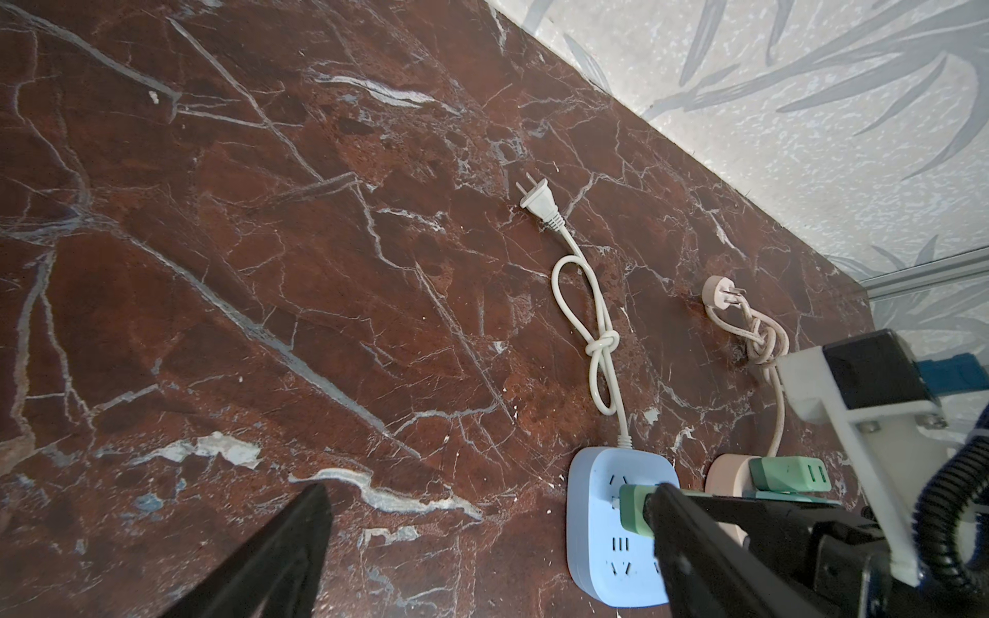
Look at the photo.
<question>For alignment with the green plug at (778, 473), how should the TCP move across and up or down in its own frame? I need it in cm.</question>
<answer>Move the gripper 26.2 cm to the right and 17.9 cm down.</answer>
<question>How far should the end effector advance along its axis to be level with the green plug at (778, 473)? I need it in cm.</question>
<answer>15.4 cm along the approach axis.</answer>
